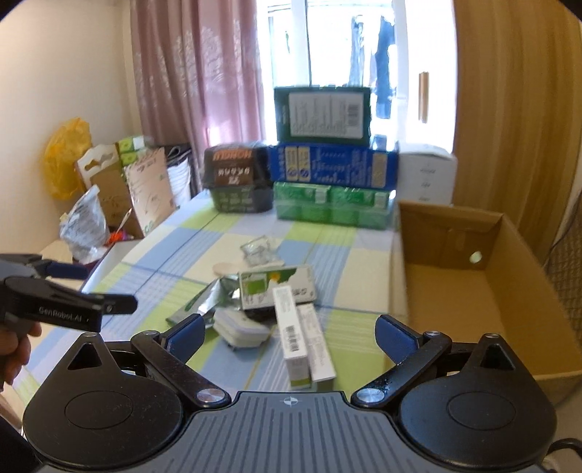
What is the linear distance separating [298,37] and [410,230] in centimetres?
155.7

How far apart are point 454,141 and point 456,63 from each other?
223mm

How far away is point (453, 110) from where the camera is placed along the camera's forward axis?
0.559 meters

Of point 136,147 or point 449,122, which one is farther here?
point 136,147

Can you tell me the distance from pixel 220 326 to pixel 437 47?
970 mm

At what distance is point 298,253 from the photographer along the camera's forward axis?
54.8 centimetres

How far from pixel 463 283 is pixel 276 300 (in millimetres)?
350

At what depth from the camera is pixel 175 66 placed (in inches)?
53.46

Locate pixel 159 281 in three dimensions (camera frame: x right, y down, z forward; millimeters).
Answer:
(-257, 57, 495)

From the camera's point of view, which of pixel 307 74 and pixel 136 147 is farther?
pixel 307 74

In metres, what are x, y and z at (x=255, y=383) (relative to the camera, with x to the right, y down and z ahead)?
(-0.043, 0.165, 0.315)

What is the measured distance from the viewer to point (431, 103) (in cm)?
79.1

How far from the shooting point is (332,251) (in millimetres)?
544

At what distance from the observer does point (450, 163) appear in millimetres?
478

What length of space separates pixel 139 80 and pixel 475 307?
2.229m

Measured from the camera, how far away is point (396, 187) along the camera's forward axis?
54.5 centimetres

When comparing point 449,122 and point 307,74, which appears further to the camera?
point 307,74

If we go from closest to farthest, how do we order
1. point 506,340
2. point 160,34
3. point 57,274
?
1. point 57,274
2. point 506,340
3. point 160,34

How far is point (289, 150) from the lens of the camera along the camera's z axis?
564mm

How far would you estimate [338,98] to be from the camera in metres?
0.467

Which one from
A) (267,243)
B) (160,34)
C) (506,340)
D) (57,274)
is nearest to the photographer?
(57,274)

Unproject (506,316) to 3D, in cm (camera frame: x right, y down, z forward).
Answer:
(35.3, 10.4, 33.0)

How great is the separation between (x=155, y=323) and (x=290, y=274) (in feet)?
0.791
